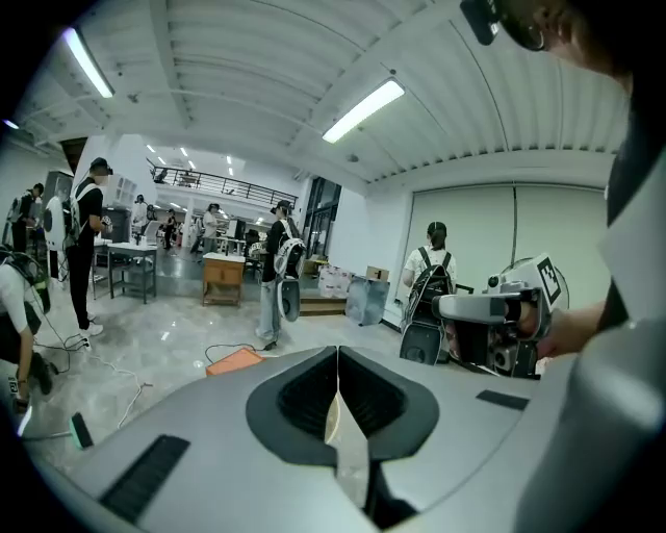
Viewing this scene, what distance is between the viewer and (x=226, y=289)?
2.401 metres

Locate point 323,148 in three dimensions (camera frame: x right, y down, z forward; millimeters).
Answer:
(-218, -2108, 2384)

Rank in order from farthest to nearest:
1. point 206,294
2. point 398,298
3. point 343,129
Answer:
point 398,298
point 206,294
point 343,129

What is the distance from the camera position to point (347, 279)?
11.589ft

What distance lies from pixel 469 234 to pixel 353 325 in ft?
7.689

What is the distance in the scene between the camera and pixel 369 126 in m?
1.677

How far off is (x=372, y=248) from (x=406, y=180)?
5.014 feet

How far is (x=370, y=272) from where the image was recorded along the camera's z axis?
321.2 centimetres

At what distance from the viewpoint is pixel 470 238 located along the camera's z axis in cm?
187.6

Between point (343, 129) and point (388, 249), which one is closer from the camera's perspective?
point (343, 129)

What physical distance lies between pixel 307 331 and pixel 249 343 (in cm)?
81.0

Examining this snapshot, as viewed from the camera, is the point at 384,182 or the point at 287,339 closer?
the point at 287,339

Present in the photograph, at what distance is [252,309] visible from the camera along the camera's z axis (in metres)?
2.353

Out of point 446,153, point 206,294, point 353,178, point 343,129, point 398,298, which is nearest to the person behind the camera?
point 343,129

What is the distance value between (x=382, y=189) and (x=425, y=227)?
1.314 meters

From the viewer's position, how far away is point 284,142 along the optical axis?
227.3cm

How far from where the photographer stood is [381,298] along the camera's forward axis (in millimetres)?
2730

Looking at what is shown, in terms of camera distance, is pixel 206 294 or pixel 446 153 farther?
pixel 206 294

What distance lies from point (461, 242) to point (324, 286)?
2.667 metres

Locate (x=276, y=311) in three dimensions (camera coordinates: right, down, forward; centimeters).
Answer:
(-65.8, 48.9, 166.1)

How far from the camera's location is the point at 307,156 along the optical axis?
2622 millimetres

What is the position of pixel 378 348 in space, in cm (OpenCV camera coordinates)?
(58.1, 109.4, 197.3)

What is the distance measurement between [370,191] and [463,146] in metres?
2.203
